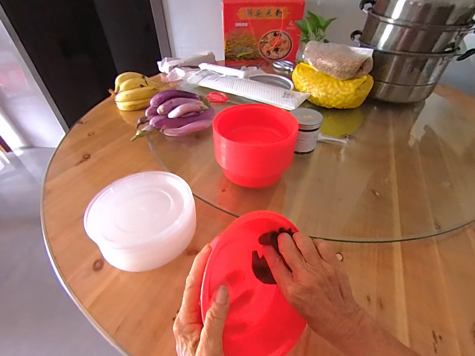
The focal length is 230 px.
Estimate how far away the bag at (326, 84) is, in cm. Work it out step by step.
Opposite edges: (291, 77), (370, 91)
True size ≈ 27.1 cm
Apparent size = √((370 - 291)² + (91 - 77)²) = 80 px
Distance from the camera = focal length × true size / apparent size = 230 × 27.1 / 80 = 77.9 cm
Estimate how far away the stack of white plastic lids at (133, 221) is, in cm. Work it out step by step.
Opposite edges: (83, 221), (196, 221)
True size ≈ 21.1 cm
Apparent size = 196 - 83 = 113 px
Distance from the camera = focal length × true size / apparent size = 230 × 21.1 / 113 = 42.9 cm
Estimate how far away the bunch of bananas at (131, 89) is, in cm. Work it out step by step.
Opposite edges: (109, 90), (159, 90)
True size ≈ 18.8 cm
Apparent size = 159 - 109 = 50 px
Distance from the camera = focal length × true size / apparent size = 230 × 18.8 / 50 = 86.5 cm
